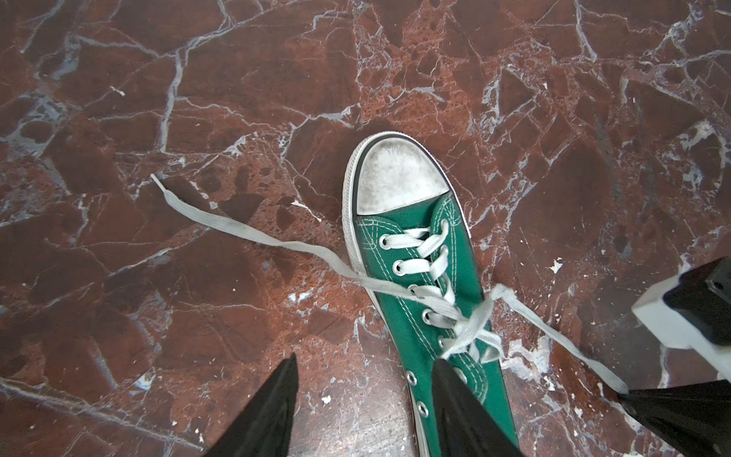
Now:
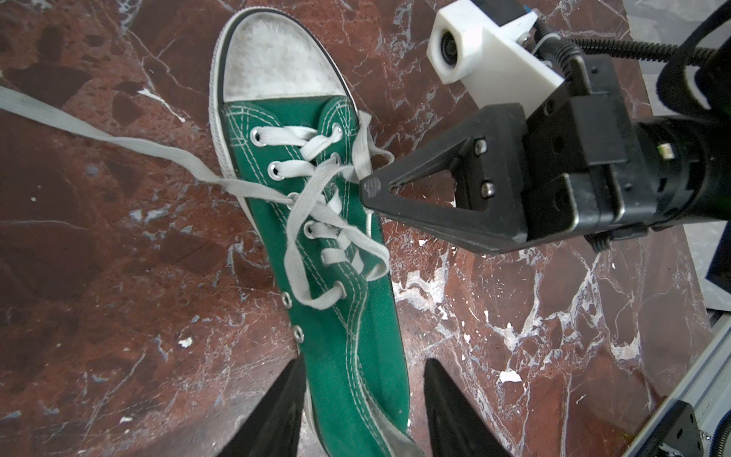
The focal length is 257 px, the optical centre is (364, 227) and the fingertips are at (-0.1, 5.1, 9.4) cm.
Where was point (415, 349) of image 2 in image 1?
[521, 420]
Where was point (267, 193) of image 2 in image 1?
[395, 290]
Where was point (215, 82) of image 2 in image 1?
[350, 199]
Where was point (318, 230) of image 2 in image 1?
[437, 321]
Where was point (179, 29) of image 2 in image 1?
[316, 150]
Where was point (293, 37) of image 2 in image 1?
[407, 155]
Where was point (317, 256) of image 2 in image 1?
[436, 341]
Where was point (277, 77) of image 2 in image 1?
[397, 192]
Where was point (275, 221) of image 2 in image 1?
[400, 310]
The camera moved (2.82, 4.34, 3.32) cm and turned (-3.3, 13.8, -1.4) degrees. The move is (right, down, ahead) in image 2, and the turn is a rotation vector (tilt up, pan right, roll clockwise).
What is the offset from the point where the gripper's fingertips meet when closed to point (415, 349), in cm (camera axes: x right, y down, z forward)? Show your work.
Same point in image 1: (521, 420)
Lens distortion: small, but non-square pixels can throw off triangulation
Depth ~ 20.2 cm
Right of the camera ~ 4.1 cm
Down from the camera ~ 9.0 cm
Offset = (right, down, depth) - fingertips = (4.1, 9.0, 20.2) - (-0.1, 5.1, 9.4) = (4.2, 3.9, 10.8) cm
Is that point where the fingertips would close? no
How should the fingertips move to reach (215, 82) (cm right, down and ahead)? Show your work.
Same point in image 1: (350, 199)
Lens distortion: small
Corrected for the turn = (350, 199) rotated by (3.3, -13.8, 1.4) degrees = (286, 181)
Parallax in y = 181 - 82 = 99 px
Pixels from centre = 181 - 227 = -46 px
Depth = (focal length * move down - pixels from centre * move ahead) / parallax = (257 * 4.34 - (-46) * 3.32) / 99 = (1115.38 - (-152.72)) / 99 = 1268.1 / 99 = 12.8 cm
Right of the camera ~ -7.4 cm
Down from the camera ~ -6.7 cm
Offset = (right, down, depth) - fingertips = (-7.4, -6.7, 12.8) - (-0.1, 5.1, 9.4) = (-7.3, -11.8, 3.4) cm
Is that point where the fingertips would close? no
